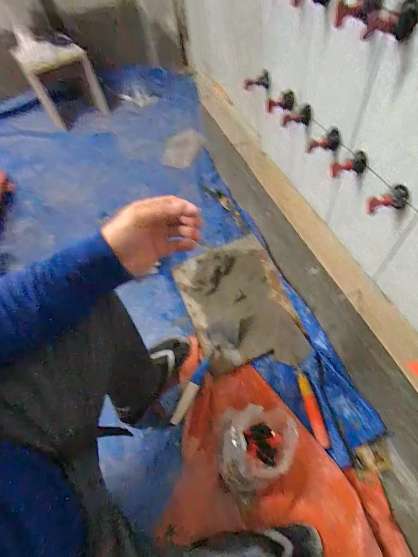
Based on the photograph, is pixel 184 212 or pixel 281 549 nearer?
pixel 184 212

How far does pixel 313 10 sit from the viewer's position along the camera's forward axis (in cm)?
39.0

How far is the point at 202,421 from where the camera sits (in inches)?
27.25

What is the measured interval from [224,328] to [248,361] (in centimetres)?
11.8

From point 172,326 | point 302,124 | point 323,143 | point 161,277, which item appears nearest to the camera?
point 323,143

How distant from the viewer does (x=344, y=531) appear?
510 mm

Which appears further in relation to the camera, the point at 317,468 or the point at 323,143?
the point at 317,468

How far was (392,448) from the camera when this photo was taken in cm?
58.7

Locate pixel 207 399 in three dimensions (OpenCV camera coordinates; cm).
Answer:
(-0.1, 33.4, 72.2)

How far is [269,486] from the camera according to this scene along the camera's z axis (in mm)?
577

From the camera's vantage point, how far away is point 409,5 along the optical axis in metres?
0.259

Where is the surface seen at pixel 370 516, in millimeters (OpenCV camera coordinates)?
(356, 526, 530)

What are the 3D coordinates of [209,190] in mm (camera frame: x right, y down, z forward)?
(12, -365, 1178)

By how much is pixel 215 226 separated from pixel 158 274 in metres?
0.322

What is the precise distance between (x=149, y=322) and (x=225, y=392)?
0.344 m

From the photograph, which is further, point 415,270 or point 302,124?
point 302,124

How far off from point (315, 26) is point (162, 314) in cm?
77.8

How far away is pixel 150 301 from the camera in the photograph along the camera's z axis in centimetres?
95.1

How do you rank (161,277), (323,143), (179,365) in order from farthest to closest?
(161,277) → (179,365) → (323,143)

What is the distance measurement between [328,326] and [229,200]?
0.672 meters

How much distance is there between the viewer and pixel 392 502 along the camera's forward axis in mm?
546

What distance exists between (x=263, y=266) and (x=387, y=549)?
0.766 meters

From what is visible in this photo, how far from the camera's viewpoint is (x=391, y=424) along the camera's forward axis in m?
0.561
